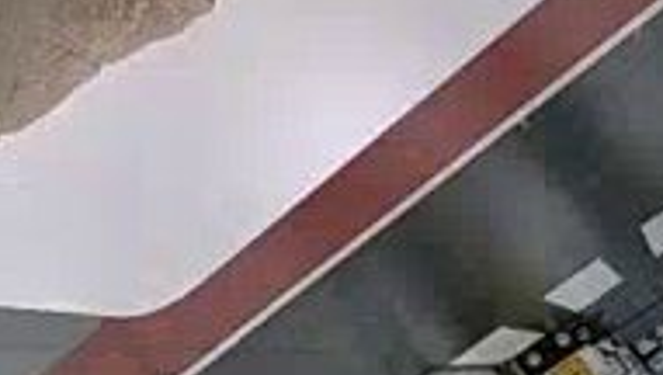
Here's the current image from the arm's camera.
- camera to point (525, 92) distance pls
- about 289 cm
- For this image, determine the depth of point (74, 317).
- about 229 cm
- How far does point (196, 213) lie from the point of view of this shot?
- about 42 cm
- Estimate how far from the lens point (522, 352) is.
- about 822 cm
- So which is further, point (341, 366) or point (286, 161)?
- point (341, 366)
- Point (522, 26) — depth?
- about 245 cm
- Estimate the real-world distance between point (522, 352) and point (196, 213).
- about 822 cm
- dist point (341, 366) to point (525, 92)?
- about 240 cm
